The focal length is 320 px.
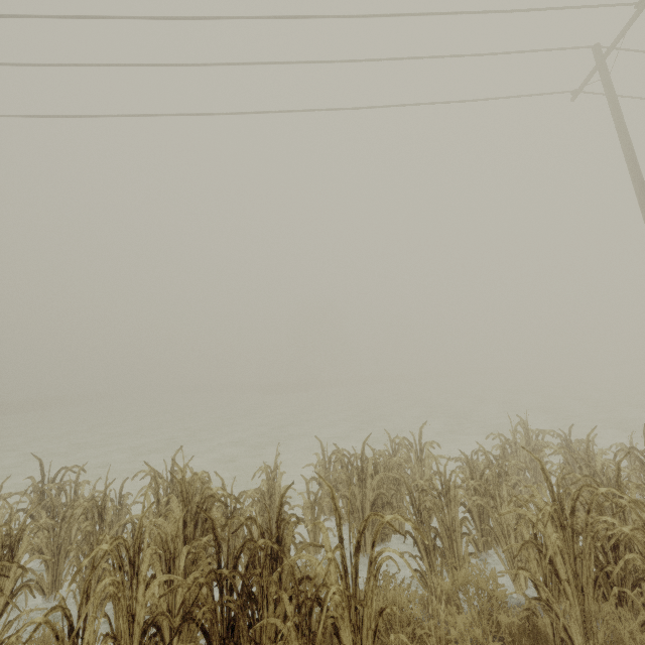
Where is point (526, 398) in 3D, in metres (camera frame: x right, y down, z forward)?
(17.93, 6.68, 28.33)

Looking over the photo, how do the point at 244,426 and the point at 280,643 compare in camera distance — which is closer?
the point at 280,643

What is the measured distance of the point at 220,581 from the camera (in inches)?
100.0

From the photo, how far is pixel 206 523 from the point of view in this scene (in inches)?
137

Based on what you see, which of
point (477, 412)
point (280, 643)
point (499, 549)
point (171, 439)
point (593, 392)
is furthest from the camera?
point (593, 392)

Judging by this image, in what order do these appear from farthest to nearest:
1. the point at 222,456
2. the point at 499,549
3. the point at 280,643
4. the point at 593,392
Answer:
the point at 593,392
the point at 222,456
the point at 499,549
the point at 280,643

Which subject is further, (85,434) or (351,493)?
(85,434)

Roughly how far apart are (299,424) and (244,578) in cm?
2050

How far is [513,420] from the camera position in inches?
709

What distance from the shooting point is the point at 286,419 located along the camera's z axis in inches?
998

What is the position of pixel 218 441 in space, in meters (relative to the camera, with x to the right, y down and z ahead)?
(-5.88, 6.74, 18.19)

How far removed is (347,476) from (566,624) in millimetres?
3275

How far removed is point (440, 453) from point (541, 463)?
1013cm

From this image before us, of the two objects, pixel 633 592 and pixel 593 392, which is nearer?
pixel 633 592

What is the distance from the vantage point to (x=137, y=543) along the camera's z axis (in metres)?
2.72

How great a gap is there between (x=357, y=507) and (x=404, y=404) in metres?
26.2

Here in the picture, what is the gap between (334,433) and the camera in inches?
711
